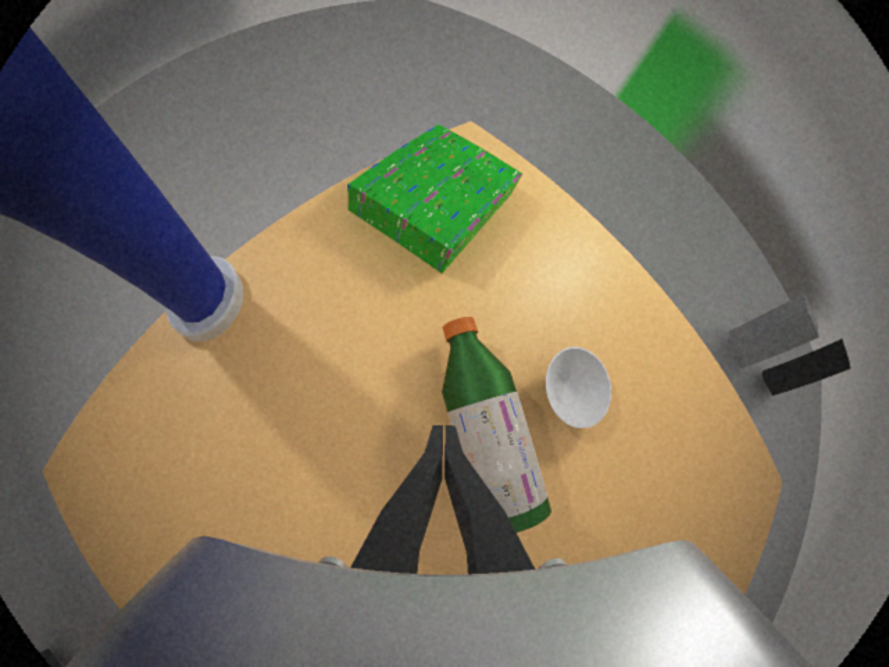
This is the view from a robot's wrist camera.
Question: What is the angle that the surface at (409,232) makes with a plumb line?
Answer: 1 deg

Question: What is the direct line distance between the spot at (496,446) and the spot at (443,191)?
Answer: 26.3 centimeters

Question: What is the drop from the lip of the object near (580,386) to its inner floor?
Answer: 2.8 centimeters

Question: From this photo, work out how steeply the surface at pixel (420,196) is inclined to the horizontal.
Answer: 0 deg

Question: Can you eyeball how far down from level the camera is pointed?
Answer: 66 deg

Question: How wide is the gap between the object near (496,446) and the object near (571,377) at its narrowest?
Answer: 3.4 centimeters

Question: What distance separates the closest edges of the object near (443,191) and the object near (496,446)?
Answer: 6.8 centimeters

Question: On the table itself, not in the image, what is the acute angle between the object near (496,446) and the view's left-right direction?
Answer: 74 deg

